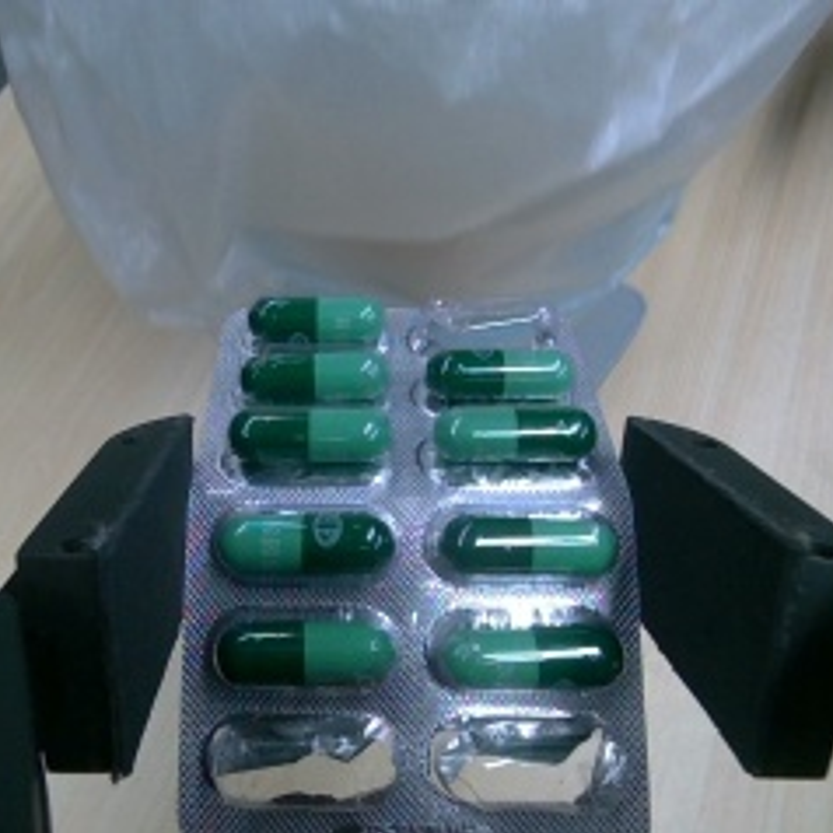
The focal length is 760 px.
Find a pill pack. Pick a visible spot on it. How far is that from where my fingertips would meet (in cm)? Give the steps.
Where the fingertips would meet: pixel (408, 463), depth ≈ 11.2 cm
Pill pack: pixel (414, 691), depth ≈ 7.4 cm
Forward = object depth − fingertip depth = 7.4 − 11.2 = -3.8 cm
Right of the fingertips ≈ -0.3 cm
Down from the fingertips ≈ 2.0 cm
Distance = √(forward² + right² + down²) = √((-3.8)² + (-0.3)² + 2.0²) = 4.3 cm
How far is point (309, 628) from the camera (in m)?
0.074
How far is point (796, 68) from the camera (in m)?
0.446
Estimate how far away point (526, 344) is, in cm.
9.8
